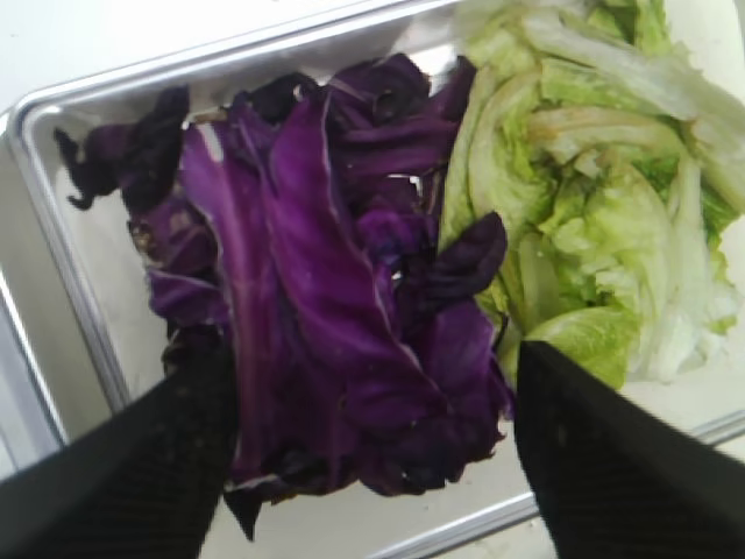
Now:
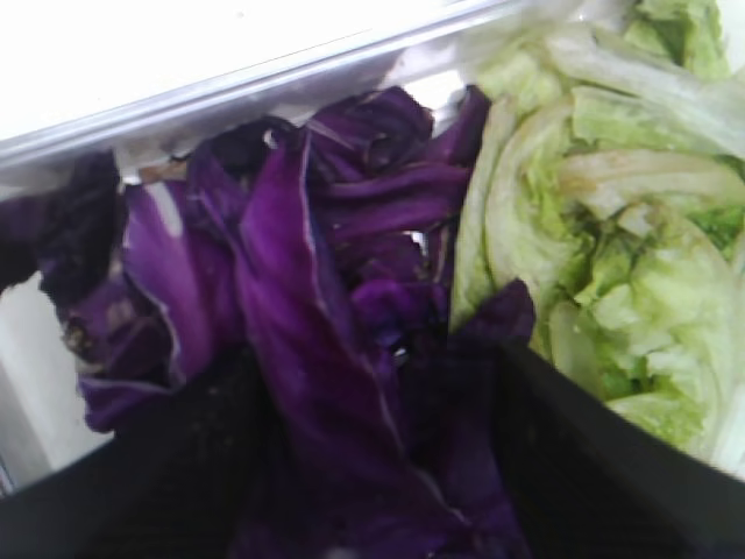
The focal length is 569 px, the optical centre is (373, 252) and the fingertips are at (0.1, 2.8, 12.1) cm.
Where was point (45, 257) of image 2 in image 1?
[127, 173]
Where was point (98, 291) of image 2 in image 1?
[163, 204]
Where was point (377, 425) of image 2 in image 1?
[371, 308]
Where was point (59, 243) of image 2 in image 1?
[140, 161]
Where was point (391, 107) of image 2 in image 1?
[396, 70]
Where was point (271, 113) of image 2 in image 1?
[301, 70]
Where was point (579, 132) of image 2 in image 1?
[546, 93]
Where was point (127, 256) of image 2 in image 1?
[182, 177]
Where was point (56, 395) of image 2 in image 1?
[127, 288]
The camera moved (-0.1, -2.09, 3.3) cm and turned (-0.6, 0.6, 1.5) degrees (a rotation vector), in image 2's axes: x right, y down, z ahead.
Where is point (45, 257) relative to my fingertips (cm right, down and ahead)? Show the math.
Match in image 1: (127, 173)
Lens distortion: small
Without the rotation = (127, 173) rotated by (0.6, -0.6, -1.5) degrees = (117, 173)
Disparity in y = 173 - 257 = -84 px
Pixels from centre = 173 - 252 = -79 px
Depth = (focal length * move down - pixels from centre * move ahead) / disparity = (569 * (-2.09) - (-79) * 3.3) / (-84) = (-1189.21 - (-260.7)) / (-84) = -928.51 / (-84) = 11.1 cm
Right of the camera = (x - centre x) * depth / focal length = (45 - 373) * 11.1 / 569 = -6.4 cm
Down from the camera = (y - centre y) * depth / focal length = (257 - 252) * 11.1 / 569 = 0.1 cm
From the fingertips = (right, down, depth) - fingertips = (-6.4, 0.1, 11.1) - (0.1, 2.8, 12.1) = (-6.5, -2.7, -1.0) cm
Is that point where the fingertips would close? no
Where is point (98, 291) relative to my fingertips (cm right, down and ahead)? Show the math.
Match in image 1: (163, 204)
Lens distortion: small
Without the rotation = (163, 204) rotated by (0.6, -0.6, -1.5) degrees = (155, 203)
Disparity in y = 203 - 291 = -88 px
Pixels from centre = 203 - 252 = -49 px
Depth = (focal length * move down - pixels from centre * move ahead) / disparity = (569 * (-2.09) - (-49) * 3.3) / (-88) = (-1189.21 - (-161.7)) / (-88) = -1027.51 / (-88) = 11.7 cm
Right of the camera = (x - centre x) * depth / focal length = (98 - 373) * 11.7 / 569 = -5.7 cm
Down from the camera = (y - centre y) * depth / focal length = (291 - 252) * 11.7 / 569 = 0.8 cm
From the fingertips = (right, down, depth) - fingertips = (-5.7, 0.8, 11.7) - (0.1, 2.8, 12.1) = (-5.8, -2.0, -0.4) cm
Is that point where the fingertips would close? no
